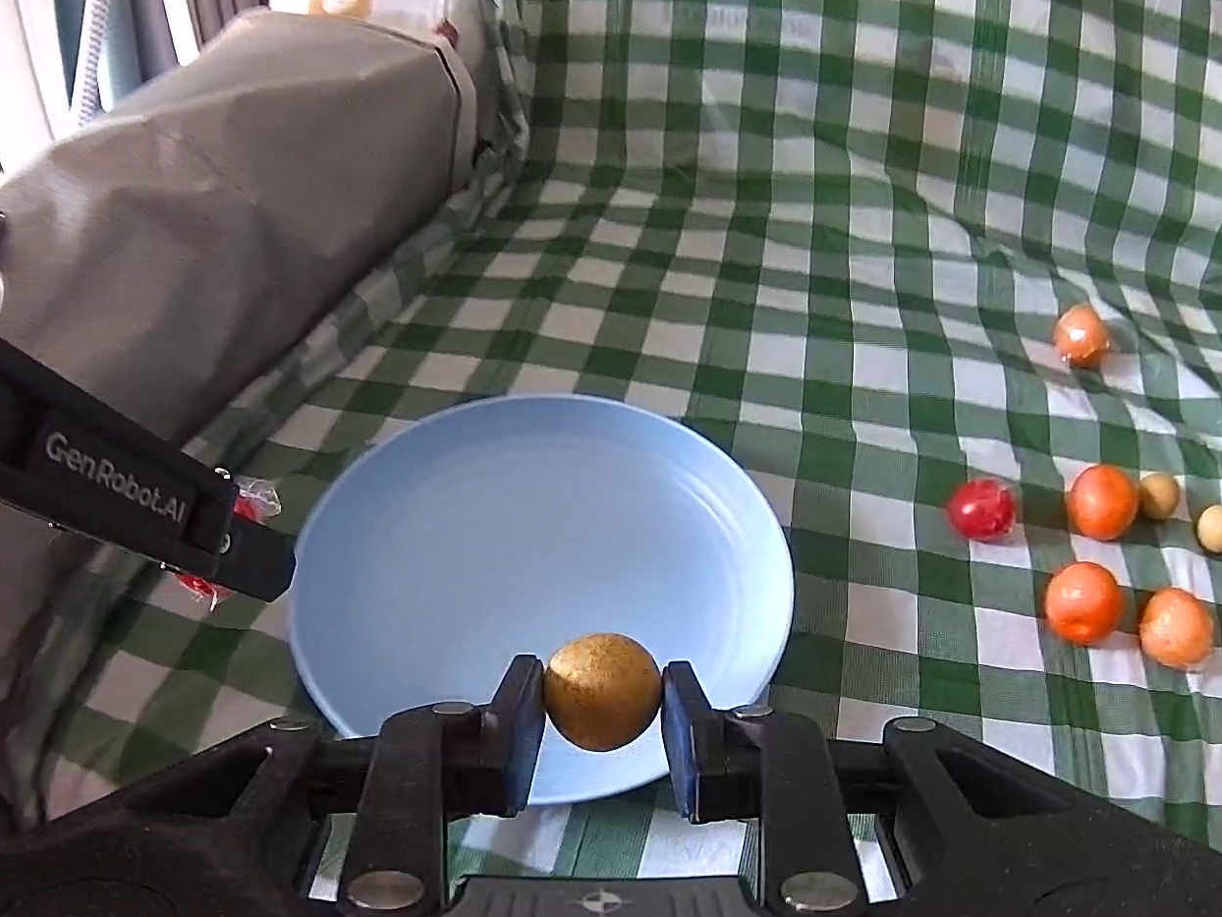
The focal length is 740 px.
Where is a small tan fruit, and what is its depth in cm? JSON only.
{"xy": [603, 681], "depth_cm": 12.7}
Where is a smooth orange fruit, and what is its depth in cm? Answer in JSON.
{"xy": [1083, 601], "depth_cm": 26.0}
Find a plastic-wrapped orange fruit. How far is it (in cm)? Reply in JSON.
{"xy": [1079, 331], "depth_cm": 38.6}
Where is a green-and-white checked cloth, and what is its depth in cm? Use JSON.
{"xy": [855, 114], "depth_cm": 49.2}
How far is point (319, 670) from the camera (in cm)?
24.5
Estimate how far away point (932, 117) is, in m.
0.47
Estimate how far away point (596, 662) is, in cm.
12.9
